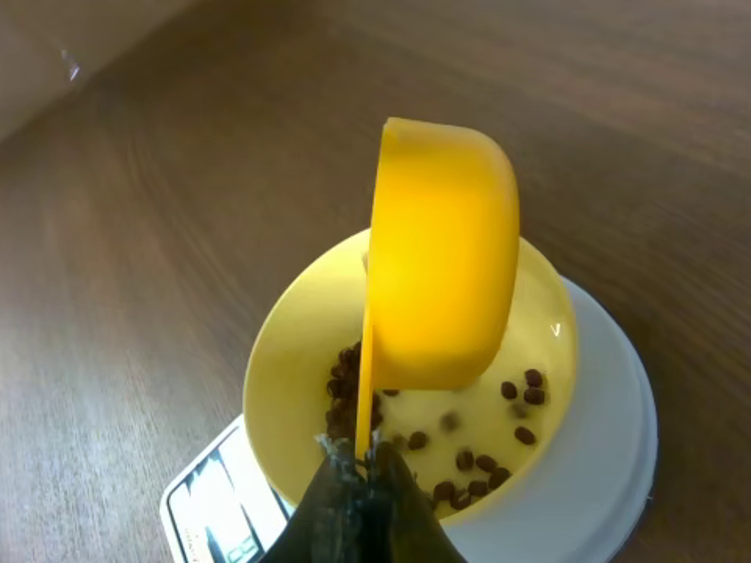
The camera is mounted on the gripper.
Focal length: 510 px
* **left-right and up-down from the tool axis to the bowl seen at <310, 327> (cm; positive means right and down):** -2.6, +3.7
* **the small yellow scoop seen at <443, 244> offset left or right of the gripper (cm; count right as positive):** +1.6
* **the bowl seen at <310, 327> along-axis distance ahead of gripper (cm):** 11.6
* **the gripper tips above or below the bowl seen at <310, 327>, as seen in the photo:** below
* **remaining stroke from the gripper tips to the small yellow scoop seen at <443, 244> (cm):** 3.3
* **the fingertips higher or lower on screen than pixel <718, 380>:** lower
